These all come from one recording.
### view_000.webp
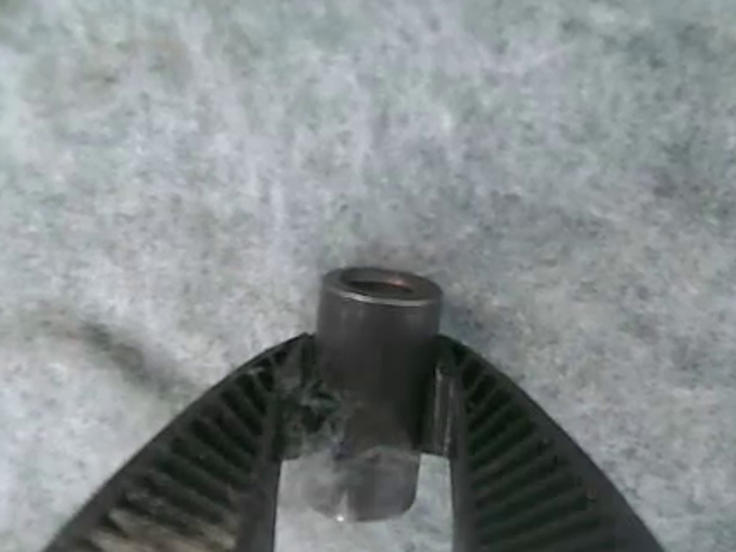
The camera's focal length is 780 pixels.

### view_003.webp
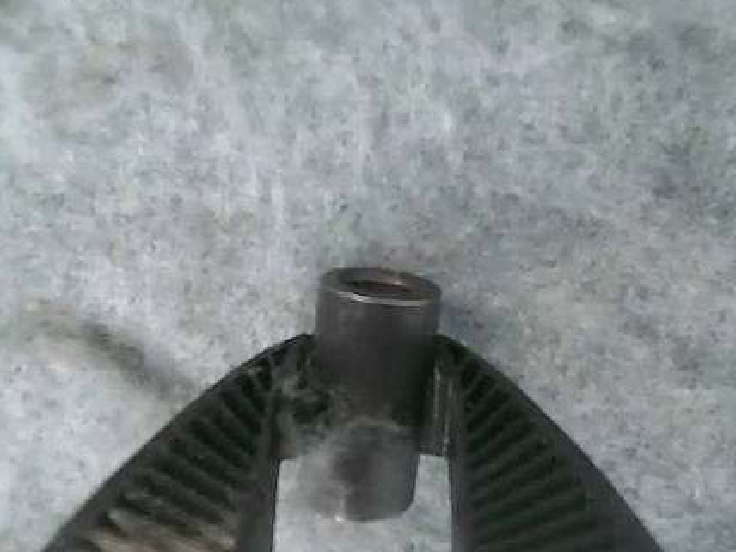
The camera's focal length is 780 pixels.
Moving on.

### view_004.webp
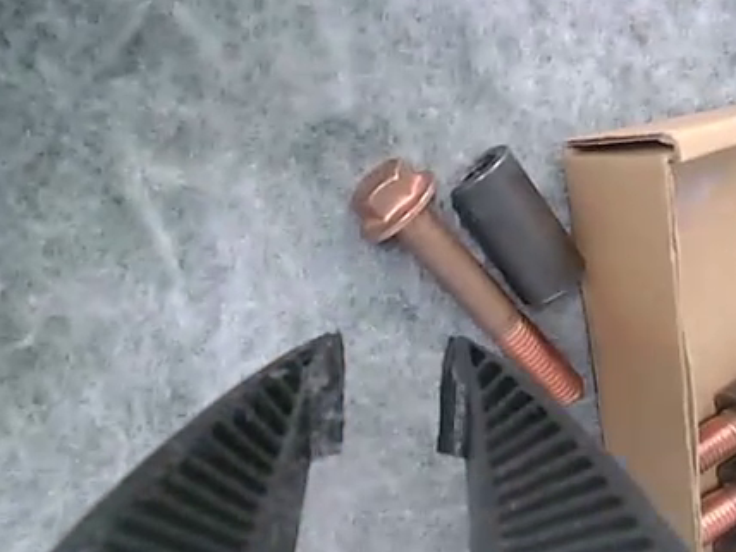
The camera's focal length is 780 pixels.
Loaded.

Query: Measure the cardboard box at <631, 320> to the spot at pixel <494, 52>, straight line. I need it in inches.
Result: 3.0 inches
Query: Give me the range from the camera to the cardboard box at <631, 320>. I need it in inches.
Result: 7.1 inches
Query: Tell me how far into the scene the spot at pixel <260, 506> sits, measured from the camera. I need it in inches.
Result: 3.8 inches
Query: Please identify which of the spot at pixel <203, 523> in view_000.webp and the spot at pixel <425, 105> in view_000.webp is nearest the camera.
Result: the spot at pixel <203, 523> in view_000.webp
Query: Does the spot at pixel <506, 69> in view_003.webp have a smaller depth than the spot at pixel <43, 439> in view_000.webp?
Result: yes
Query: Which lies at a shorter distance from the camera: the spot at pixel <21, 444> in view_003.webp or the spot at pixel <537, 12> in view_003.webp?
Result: the spot at pixel <537, 12> in view_003.webp
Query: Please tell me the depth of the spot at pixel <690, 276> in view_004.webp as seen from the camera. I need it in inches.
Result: 8.6 inches
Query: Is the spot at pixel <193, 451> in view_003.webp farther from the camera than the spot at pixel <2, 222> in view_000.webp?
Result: no
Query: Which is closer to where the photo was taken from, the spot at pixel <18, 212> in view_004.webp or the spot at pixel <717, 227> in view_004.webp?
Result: the spot at pixel <18, 212> in view_004.webp
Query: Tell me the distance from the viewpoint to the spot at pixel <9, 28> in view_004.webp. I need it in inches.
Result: 6.4 inches
